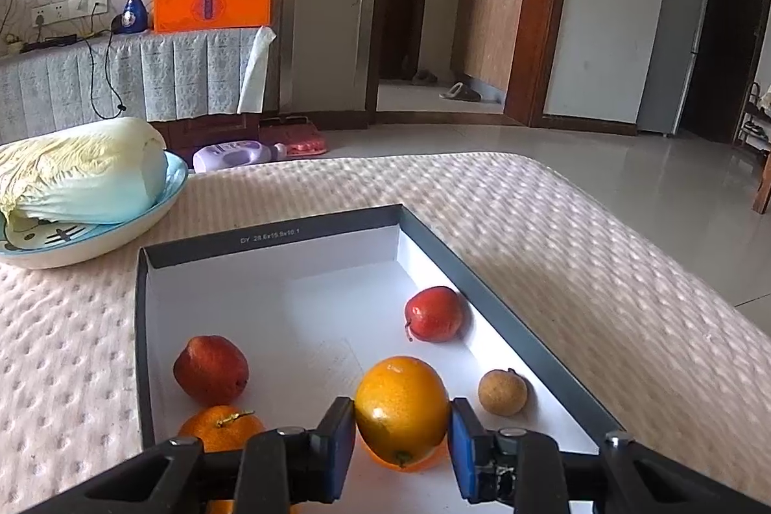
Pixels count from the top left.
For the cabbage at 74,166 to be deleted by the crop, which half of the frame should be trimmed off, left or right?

left

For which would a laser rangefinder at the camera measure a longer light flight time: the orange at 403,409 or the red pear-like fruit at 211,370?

the red pear-like fruit

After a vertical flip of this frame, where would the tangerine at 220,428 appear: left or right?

left

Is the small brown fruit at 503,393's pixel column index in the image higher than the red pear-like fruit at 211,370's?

yes

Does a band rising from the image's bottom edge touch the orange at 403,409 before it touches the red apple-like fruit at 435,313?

yes

